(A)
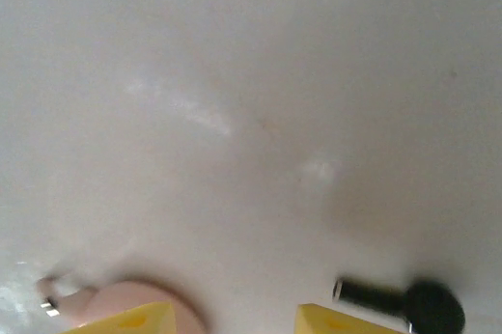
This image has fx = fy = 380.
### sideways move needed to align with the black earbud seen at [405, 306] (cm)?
right: 4.7

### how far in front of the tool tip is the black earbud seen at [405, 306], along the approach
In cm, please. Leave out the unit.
1.0

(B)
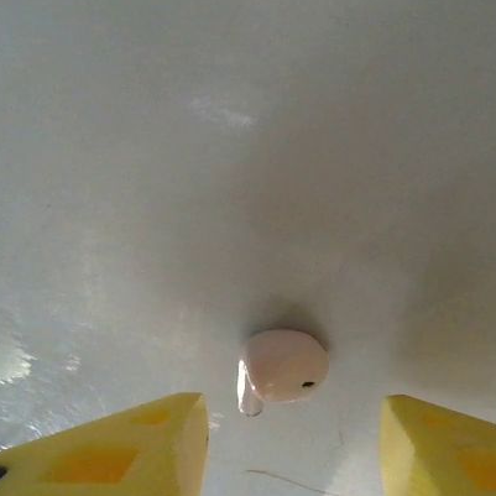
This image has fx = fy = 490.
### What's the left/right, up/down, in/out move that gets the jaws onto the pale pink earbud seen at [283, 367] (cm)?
left: 0.2, up: 0.8, forward: 0.4

